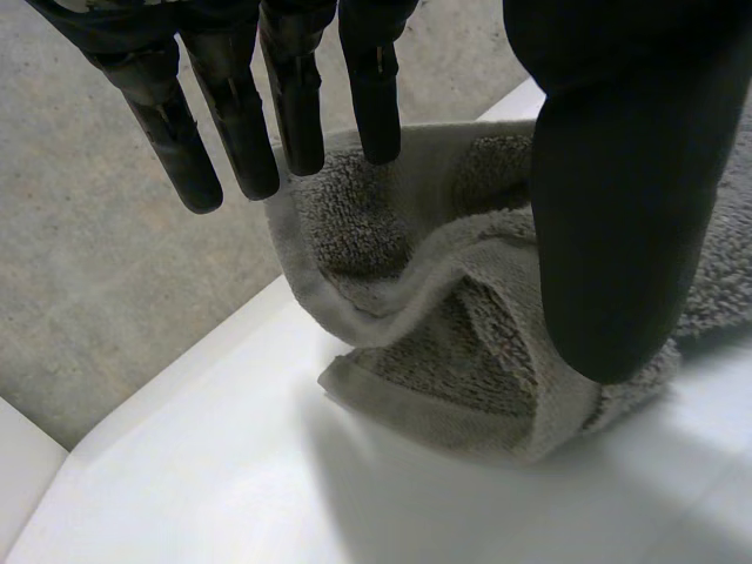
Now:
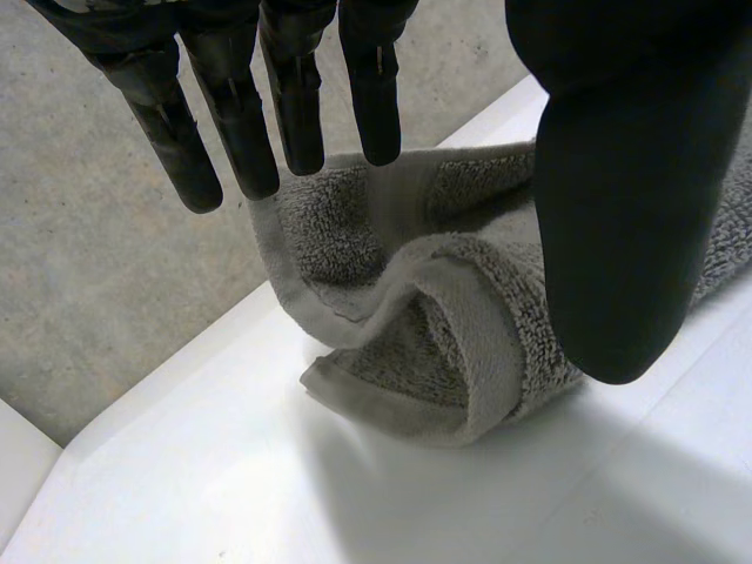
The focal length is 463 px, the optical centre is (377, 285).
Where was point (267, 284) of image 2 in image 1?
[279, 279]
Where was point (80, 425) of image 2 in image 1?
[87, 428]
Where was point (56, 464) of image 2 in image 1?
[62, 468]
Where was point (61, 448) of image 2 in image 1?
[67, 451]
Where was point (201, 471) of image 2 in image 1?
[209, 481]
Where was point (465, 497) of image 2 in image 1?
[527, 525]
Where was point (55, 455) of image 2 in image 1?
[61, 458]
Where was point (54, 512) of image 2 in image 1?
[56, 521]
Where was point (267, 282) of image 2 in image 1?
[280, 277]
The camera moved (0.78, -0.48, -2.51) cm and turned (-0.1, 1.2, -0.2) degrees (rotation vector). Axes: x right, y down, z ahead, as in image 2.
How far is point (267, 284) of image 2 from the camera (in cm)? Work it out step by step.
Match in image 1: (279, 279)
Lens distortion: small
With the camera's turn undone = (279, 279) rotated by (0.1, -1.2, 0.2) degrees = (269, 278)
Disparity in y = 278 − 284 = -6 px, too small to triangulate
Estimated depth ≈ 59.2 cm
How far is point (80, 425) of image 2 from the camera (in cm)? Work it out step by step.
Match in image 1: (87, 428)
Lens distortion: small
With the camera's turn undone = (87, 428) rotated by (0.1, -1.2, 0.2) degrees = (73, 428)
Disparity in x = 73 − 80 = -7 px, too small to triangulate
Estimated depth ≈ 57.0 cm
